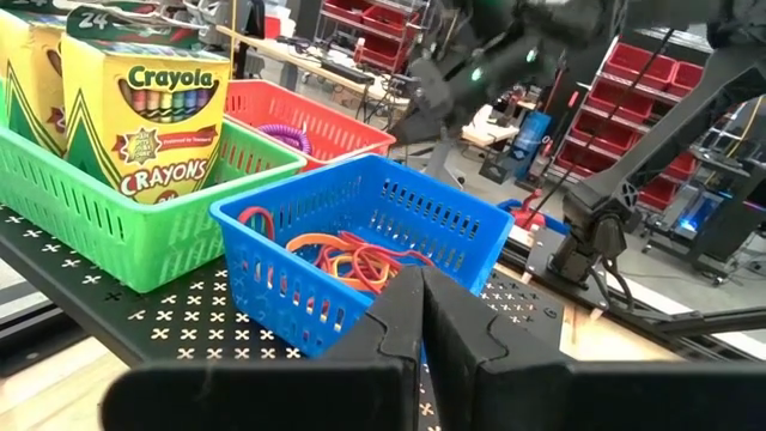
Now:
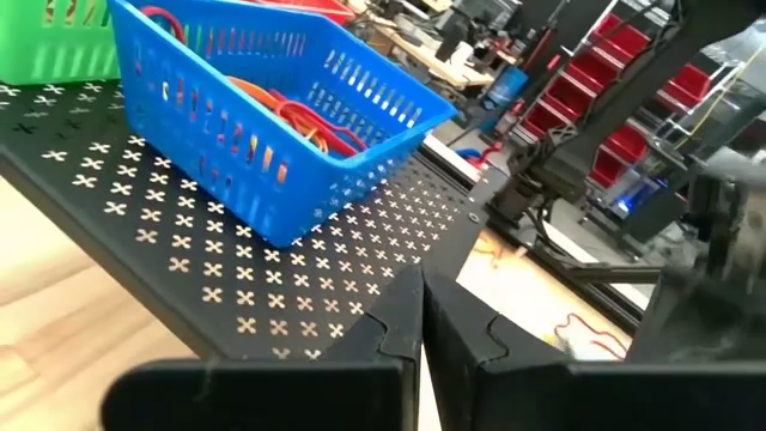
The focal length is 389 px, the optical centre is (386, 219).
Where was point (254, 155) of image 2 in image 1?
hidden
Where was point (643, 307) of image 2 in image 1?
[754, 352]
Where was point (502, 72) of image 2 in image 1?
[523, 118]
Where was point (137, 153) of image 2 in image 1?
[245, 331]
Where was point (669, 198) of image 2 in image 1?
[738, 208]
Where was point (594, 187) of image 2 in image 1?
[649, 211]
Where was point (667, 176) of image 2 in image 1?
[728, 186]
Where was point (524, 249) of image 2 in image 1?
[600, 311]
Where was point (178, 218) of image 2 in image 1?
hidden
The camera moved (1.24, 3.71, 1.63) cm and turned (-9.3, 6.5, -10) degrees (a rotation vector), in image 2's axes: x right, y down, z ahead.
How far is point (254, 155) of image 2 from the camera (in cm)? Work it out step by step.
Match in image 1: hidden, so can't triangulate
Estimated depth: about 13.6 cm
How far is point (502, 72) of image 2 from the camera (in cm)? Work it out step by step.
Match in image 1: (523, 118)
Lens distortion: small
With the camera's turn undone = (523, 118) rotated by (9.3, -6.5, 10) degrees = (502, 75)
Disparity in y = 75 - 72 = 3 px, too small to triangulate
Estimated depth: about 348.8 cm
